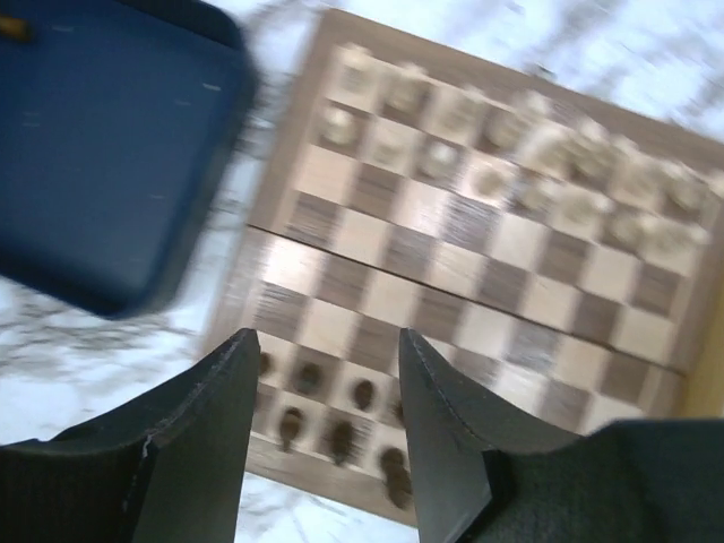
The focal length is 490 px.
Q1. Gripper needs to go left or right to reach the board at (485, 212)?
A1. right

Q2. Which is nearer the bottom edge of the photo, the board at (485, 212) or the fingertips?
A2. the fingertips

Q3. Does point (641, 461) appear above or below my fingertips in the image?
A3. below

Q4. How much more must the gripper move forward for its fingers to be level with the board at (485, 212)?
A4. 14.1 cm

